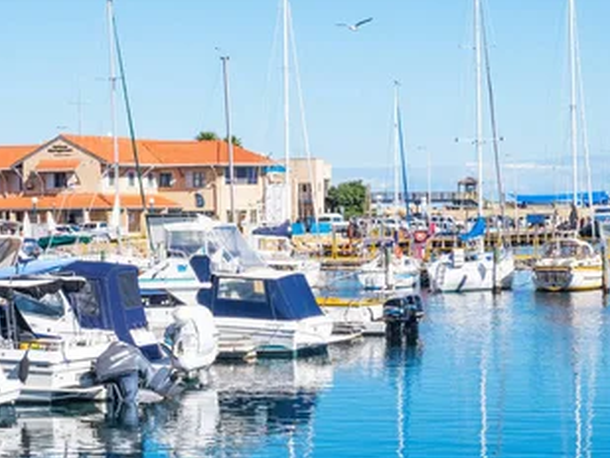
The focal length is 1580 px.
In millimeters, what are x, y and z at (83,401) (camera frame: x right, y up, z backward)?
(-4814, -3767, -34695)

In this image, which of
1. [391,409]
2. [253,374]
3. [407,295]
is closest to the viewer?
[391,409]

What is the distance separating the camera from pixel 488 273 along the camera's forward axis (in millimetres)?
73005

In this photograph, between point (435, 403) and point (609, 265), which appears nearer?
point (435, 403)

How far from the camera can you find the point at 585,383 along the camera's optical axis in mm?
39616

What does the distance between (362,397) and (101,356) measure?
6873 mm

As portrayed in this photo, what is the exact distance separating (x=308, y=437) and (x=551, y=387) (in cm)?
967

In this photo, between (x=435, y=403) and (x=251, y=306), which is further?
(x=251, y=306)

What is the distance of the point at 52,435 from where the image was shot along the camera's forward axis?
103 feet

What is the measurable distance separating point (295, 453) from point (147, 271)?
2005 cm

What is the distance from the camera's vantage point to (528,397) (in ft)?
122

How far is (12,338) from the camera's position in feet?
116

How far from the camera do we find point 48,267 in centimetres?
3820

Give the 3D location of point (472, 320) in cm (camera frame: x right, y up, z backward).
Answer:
(630, -344, -5918)

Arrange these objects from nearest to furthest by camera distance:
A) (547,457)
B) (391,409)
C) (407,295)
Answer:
(547,457) < (391,409) < (407,295)

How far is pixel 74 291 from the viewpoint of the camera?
36766 mm

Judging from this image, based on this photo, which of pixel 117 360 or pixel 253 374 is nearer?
pixel 117 360

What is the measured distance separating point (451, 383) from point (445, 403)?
13.0 feet

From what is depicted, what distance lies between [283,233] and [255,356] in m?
32.8

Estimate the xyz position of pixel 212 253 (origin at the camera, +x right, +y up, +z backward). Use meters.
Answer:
(-3.13, -0.84, -53.67)

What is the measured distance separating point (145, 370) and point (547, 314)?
2959cm

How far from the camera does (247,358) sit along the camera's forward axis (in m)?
44.4

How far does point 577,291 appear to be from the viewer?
7202 cm
